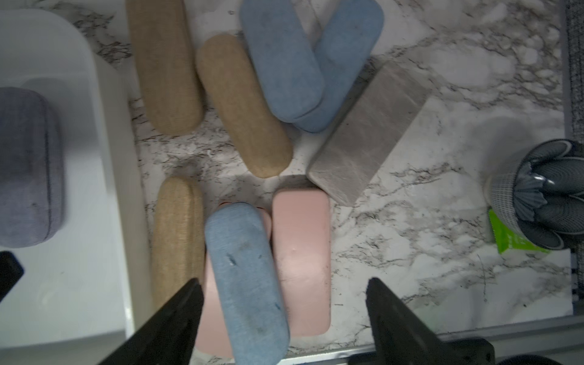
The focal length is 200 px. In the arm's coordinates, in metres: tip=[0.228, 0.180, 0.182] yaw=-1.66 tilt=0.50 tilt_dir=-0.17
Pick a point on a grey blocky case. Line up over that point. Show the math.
Grey blocky case: at (366, 132)
Where the gripper would land: (280, 228)
Offset right in the picture ~ 0.100 m
Offset up in the picture ~ 0.105 m
Picture right, in the arm's axes = (cos(yaw), sin(yaw)) = (cos(-1.66), sin(-1.66)) = (-0.089, -0.996)
Picture up, in the arm's axes = (-sin(yaw), cos(yaw)) = (0.996, -0.089)
Move = offset right * picture right + offset up * picture up = 0.100 * (-0.089, -0.996) + 0.105 * (0.996, -0.089) = (0.096, -0.109) m
Goal = tip + move = (0.228, 0.180) + (0.096, -0.109) = (0.324, 0.071) m
Distance to move = sqrt(0.096**2 + (-0.109)**2) = 0.145 m
Lined up to begin with (within 0.02 m)? 0.145 >= 0.02, so no
